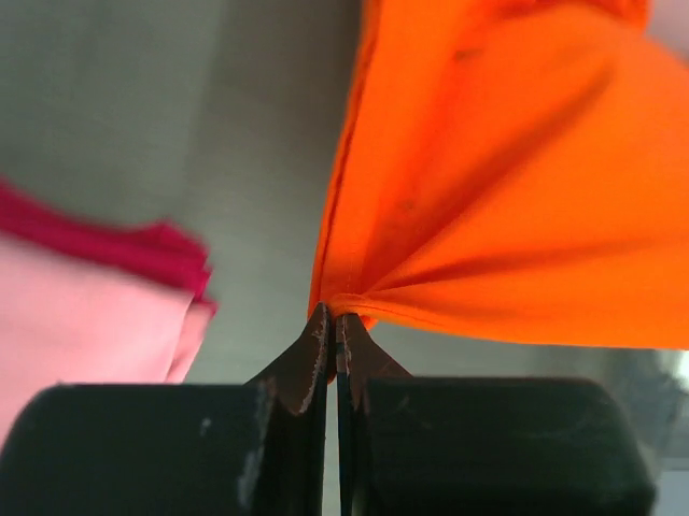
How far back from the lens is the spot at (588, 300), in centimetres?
24.0cm
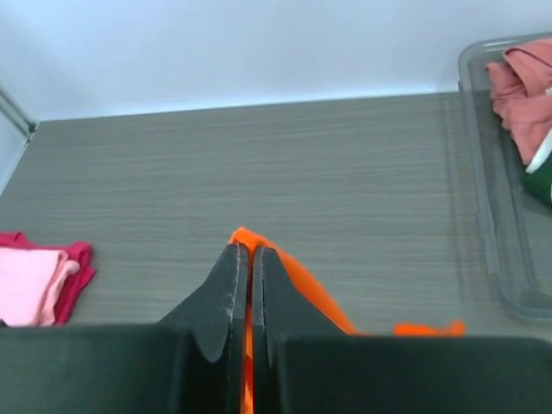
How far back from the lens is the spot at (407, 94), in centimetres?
81.0cm
